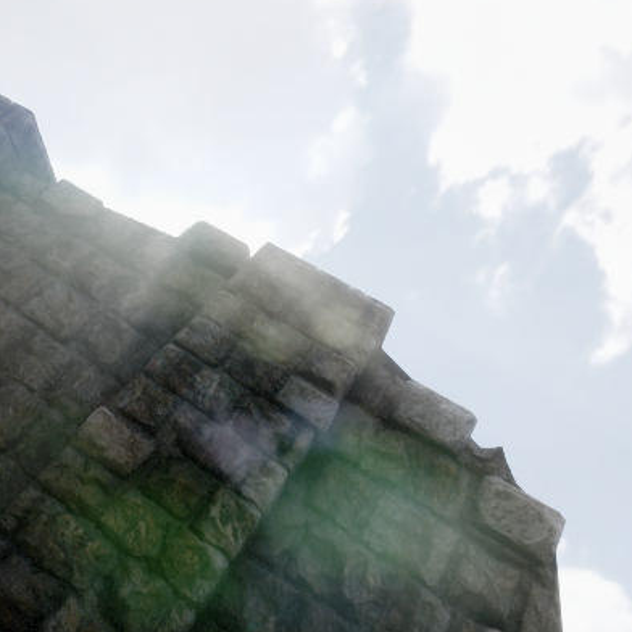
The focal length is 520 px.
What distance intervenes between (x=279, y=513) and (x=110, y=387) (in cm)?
166

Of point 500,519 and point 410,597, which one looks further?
point 500,519

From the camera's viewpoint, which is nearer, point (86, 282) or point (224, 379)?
point (224, 379)

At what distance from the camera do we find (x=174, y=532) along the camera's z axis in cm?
294

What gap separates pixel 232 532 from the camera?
2983 millimetres

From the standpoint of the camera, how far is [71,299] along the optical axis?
4481mm

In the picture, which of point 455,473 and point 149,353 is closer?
point 455,473

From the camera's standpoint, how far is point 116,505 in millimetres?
3002

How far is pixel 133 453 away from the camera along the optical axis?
10.5ft

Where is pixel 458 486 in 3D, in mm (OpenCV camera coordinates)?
(1069, 1286, 3788)

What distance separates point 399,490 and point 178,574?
1689 mm

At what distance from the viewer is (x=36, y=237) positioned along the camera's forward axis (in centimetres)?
490

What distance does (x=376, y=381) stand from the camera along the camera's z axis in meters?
4.30

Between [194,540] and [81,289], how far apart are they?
2644 mm

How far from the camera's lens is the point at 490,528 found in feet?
11.7

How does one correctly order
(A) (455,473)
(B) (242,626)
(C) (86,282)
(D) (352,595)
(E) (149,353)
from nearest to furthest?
(B) (242,626), (D) (352,595), (A) (455,473), (E) (149,353), (C) (86,282)

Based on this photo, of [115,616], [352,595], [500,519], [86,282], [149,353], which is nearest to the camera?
[115,616]

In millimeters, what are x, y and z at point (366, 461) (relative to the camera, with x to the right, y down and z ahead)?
(384, 1116, 3822)

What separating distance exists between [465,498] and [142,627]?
2365mm

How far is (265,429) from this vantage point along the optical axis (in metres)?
3.46

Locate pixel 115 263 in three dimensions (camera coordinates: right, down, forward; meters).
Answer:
(-1.86, -0.47, 4.80)

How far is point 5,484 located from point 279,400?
1987mm

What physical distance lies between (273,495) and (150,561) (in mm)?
839
